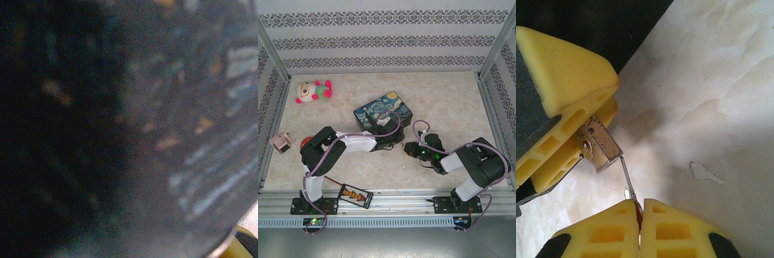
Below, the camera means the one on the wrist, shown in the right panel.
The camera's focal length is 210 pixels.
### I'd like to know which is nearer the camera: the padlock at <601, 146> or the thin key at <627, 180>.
Of the padlock at <601, 146> and the thin key at <627, 180>, the shallower in depth is the padlock.

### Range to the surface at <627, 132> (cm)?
The surface at <627, 132> is at a depth of 13.2 cm.

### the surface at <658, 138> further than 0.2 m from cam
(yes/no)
no

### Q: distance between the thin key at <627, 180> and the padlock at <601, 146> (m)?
Straight-line distance, the thin key at <627, 180> to the padlock at <601, 146>: 0.036 m.

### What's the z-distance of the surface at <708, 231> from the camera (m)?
Relative to the camera, the surface at <708, 231> sits at a depth of 0.066 m.

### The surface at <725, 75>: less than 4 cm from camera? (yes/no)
no

